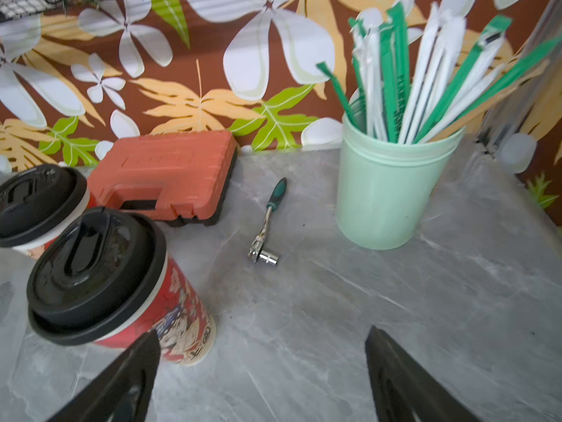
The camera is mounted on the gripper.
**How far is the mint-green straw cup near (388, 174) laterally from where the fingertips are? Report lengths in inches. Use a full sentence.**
Measured sideways from the fingers, the position of the mint-green straw cup near (388, 174) is 4.9 inches to the right.

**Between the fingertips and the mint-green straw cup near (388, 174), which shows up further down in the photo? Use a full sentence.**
In the photo, the fingertips appear further down.

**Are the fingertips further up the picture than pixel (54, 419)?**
Yes.

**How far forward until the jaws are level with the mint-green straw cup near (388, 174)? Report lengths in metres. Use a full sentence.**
In the pointing direction, the distance still to close between the jaws and the mint-green straw cup near (388, 174) is 0.154 metres.

